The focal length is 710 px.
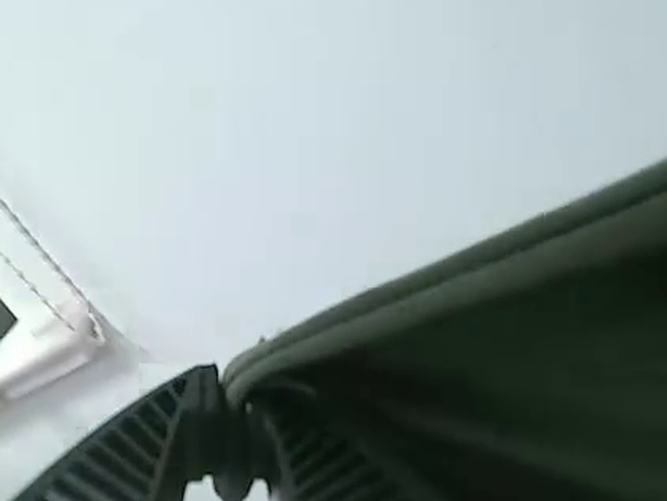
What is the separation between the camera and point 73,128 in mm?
447

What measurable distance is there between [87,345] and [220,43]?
0.773 feet

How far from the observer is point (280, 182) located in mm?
452

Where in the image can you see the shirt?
(519, 389)

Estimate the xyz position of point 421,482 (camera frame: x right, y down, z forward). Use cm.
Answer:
(1.2, 3.1, 9.6)

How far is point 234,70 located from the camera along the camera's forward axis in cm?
42.3

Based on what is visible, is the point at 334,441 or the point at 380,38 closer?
the point at 334,441

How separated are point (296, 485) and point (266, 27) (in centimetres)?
35.3

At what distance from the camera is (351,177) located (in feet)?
1.47

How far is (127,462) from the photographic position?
3.89 inches

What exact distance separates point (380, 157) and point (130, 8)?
17.1cm

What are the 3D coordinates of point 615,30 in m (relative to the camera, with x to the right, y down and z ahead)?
(0.147, -0.115, 0.395)

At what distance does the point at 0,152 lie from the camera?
45.8 centimetres

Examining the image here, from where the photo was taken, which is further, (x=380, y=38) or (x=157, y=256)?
(x=157, y=256)

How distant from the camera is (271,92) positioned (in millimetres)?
427

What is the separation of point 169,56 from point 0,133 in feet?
0.43

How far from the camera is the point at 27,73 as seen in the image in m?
0.43

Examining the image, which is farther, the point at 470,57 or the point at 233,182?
the point at 233,182
